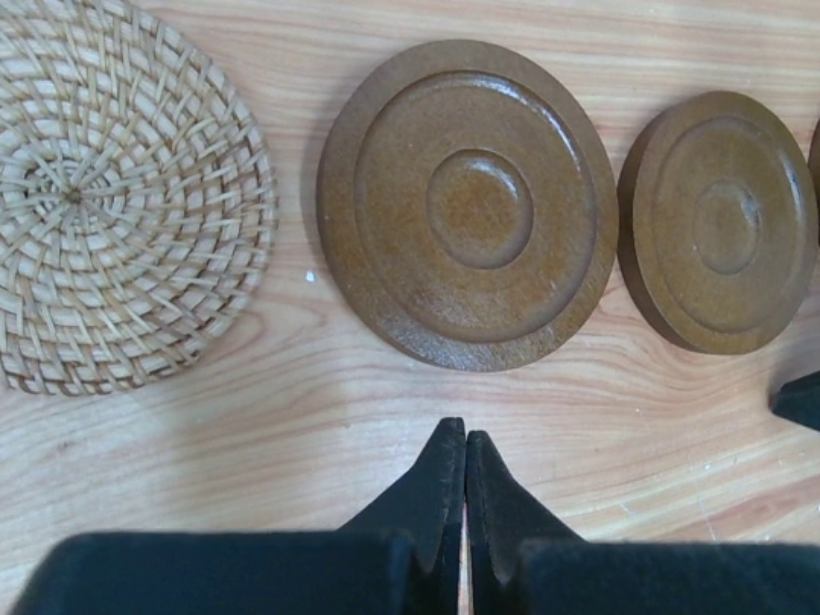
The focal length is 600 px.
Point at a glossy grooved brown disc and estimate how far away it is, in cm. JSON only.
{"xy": [466, 204], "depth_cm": 19.9}
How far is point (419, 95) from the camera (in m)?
0.187
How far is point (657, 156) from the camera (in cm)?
23.0
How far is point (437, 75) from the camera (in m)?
0.189
